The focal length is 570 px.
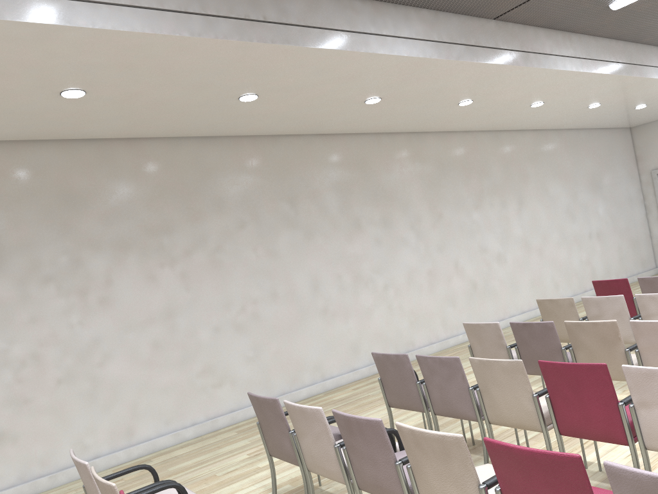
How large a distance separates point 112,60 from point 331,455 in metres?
3.22

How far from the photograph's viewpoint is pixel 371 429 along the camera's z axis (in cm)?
305

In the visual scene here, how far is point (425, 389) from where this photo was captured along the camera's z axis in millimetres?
4537

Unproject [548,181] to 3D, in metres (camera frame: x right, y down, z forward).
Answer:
(4.36, -1.31, 11.31)

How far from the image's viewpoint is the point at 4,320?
5.61m

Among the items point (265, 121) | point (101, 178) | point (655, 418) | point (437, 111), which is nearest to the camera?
point (655, 418)

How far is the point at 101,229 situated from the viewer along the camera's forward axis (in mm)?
6246

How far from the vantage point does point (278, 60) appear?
4.87 m

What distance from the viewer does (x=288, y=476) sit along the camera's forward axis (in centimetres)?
483

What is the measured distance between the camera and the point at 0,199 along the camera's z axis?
5713 millimetres

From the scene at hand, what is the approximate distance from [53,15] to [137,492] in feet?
9.61

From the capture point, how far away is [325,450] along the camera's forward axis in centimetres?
353

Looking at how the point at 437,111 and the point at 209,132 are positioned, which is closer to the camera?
the point at 209,132

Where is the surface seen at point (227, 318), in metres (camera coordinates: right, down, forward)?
(-1.24, 0.87, 6.99)

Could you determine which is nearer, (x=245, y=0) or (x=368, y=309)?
(x=245, y=0)

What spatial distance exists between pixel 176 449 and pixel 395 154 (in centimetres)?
532

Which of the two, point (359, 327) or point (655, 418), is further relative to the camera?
point (359, 327)

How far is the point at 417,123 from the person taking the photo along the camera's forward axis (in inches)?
336

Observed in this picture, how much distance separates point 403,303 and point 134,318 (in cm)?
405

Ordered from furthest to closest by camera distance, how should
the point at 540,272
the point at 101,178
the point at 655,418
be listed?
the point at 540,272
the point at 101,178
the point at 655,418

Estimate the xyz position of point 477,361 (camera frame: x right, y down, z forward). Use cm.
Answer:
(104, 80, 400)

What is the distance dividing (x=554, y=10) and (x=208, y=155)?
14.2ft

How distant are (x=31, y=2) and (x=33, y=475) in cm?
443
